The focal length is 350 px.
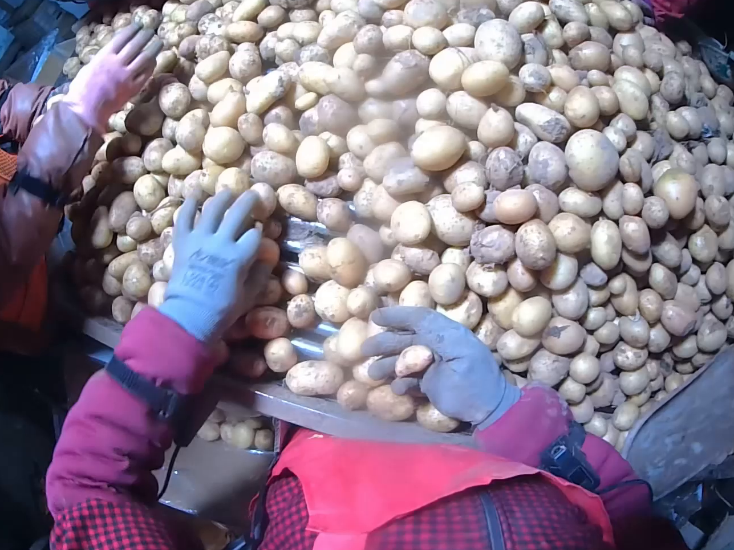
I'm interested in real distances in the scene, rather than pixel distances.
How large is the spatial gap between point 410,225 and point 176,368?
249 mm

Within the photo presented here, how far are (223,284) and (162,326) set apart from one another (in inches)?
2.83

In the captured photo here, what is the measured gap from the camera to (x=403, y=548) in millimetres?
139

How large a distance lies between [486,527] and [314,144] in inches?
15.56

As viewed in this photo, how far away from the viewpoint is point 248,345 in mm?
428

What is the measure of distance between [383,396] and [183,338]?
228mm

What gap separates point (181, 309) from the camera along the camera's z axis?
296 millimetres

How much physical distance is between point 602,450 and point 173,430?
1.423 ft

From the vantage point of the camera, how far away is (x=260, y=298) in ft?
1.28

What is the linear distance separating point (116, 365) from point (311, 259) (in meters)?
0.24

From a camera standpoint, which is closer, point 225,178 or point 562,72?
point 562,72

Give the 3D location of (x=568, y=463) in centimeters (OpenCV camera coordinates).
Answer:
(17.5, 16.1, 23.6)

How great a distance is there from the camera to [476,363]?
0.961 feet

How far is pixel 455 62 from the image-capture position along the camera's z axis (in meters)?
0.30

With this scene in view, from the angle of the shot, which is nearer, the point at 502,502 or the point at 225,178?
the point at 502,502

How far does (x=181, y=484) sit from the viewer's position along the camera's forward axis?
475 mm

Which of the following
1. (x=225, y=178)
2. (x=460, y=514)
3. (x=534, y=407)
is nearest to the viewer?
(x=460, y=514)

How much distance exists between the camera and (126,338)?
10.08 inches

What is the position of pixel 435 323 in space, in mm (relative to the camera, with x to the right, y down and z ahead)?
(60, 43, 305)

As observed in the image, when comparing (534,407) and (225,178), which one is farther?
(225,178)

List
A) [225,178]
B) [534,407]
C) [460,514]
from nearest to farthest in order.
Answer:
[460,514] < [534,407] < [225,178]

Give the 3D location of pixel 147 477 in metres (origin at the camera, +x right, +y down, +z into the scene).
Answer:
(-0.205, 0.180, 0.236)

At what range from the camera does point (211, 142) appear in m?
0.37
